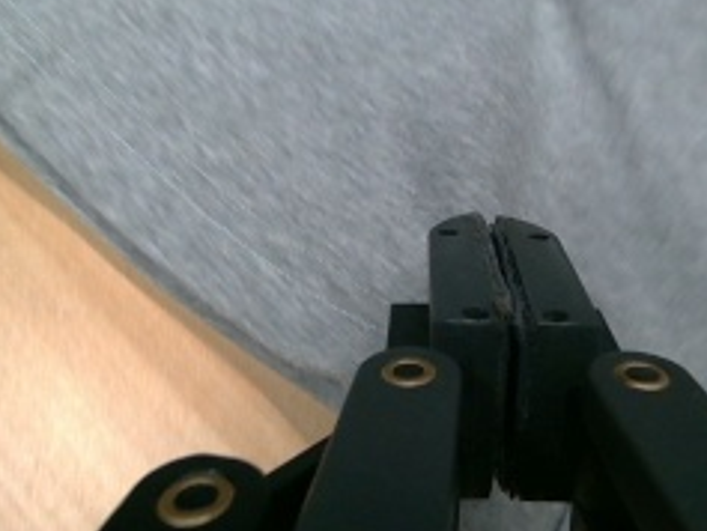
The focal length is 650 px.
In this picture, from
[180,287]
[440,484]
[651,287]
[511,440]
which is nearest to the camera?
[440,484]

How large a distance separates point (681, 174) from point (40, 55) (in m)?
0.151

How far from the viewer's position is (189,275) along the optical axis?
0.446ft

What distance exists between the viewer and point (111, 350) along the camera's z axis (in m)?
0.133

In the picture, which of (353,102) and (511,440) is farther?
(353,102)

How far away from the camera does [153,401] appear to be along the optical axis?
12.9cm

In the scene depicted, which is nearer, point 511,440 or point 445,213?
point 511,440

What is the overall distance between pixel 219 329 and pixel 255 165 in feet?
0.124

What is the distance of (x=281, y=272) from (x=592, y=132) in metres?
0.075

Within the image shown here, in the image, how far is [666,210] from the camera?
132 mm

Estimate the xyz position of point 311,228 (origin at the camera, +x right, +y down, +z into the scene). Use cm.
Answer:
(-0.8, -0.8, 13.8)

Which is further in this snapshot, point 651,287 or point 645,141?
point 645,141

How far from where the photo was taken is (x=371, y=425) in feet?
0.211

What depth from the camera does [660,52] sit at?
5.87 inches

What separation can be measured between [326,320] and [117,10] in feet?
0.341

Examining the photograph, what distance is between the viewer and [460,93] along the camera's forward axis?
148 millimetres

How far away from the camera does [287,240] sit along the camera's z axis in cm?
13.8

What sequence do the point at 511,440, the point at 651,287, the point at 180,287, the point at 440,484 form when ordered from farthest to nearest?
the point at 180,287 > the point at 651,287 > the point at 511,440 > the point at 440,484

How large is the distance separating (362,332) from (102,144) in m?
0.078

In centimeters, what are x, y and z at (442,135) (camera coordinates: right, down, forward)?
(2.0, -2.9, 14.4)

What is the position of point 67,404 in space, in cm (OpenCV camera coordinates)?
(-5.3, 2.6, 13.0)

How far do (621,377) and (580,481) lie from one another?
0.047 ft

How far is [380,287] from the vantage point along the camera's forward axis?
4.60 inches
